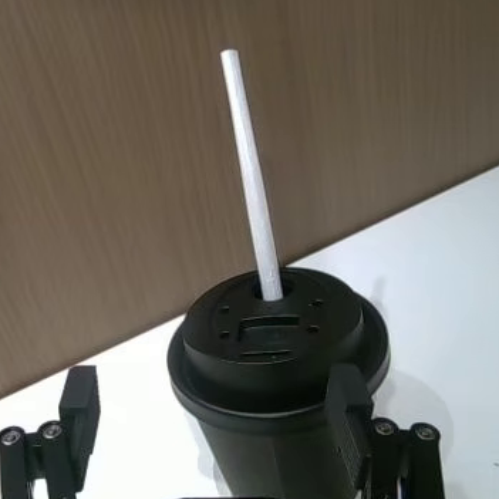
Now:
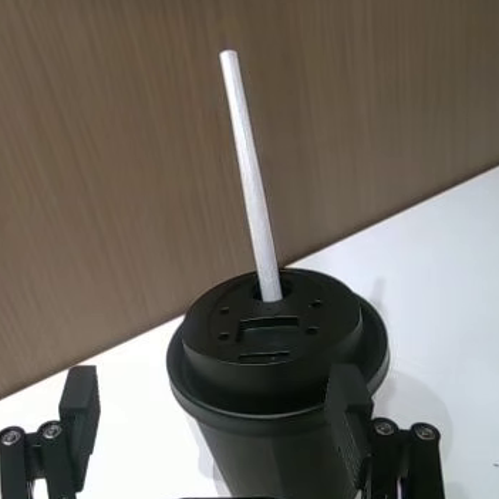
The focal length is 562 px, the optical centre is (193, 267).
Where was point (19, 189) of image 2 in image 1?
[20, 188]
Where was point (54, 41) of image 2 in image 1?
[56, 41]
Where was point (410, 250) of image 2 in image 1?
[410, 250]
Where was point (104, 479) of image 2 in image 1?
[105, 479]
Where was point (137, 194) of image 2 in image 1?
[138, 193]
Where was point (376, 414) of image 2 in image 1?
[376, 414]
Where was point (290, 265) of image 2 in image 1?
[291, 264]
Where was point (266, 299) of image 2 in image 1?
[267, 298]
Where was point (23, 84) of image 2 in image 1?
[24, 83]
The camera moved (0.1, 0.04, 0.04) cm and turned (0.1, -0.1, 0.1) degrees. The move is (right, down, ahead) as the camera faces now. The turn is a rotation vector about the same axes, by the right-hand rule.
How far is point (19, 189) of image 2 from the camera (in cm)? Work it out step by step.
In image 1: (20, 188)
Lens distortion: small
Without the rotation = (20, 188) rotated by (-0.1, 0.1, -0.1) degrees = (21, 189)
Parallax in x = 21 - 19 = 2 px, too small to triangulate
Depth: about 34.0 cm
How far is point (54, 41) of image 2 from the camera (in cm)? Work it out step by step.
In image 1: (56, 41)
Lens distortion: small
Without the rotation = (56, 41) rotated by (-0.1, 0.1, -0.1) degrees = (57, 42)
Parallax in x = 57 - 54 = 3 px, too small to triangulate
Depth: about 31.8 cm
